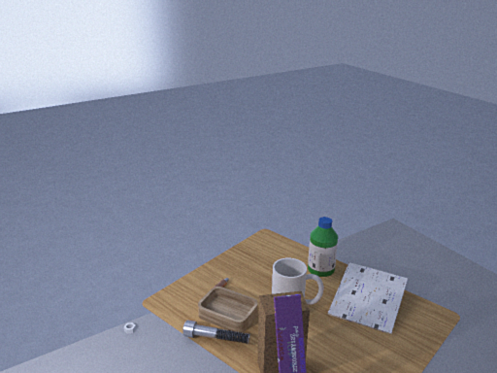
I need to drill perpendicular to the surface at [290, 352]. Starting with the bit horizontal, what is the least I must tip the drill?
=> roughly 27 degrees
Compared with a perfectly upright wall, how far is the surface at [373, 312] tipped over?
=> roughly 75 degrees
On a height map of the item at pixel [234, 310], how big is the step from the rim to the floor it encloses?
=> roughly 22 millimetres
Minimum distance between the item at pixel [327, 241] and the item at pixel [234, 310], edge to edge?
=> roughly 183 millimetres
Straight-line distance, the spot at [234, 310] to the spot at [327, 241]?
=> roughly 254 millimetres
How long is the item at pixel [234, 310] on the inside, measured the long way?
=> roughly 97 millimetres
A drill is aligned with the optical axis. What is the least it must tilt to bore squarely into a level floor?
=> roughly 64 degrees
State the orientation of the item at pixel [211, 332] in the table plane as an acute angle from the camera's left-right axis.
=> roughly 13 degrees
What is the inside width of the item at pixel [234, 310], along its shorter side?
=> roughly 68 millimetres
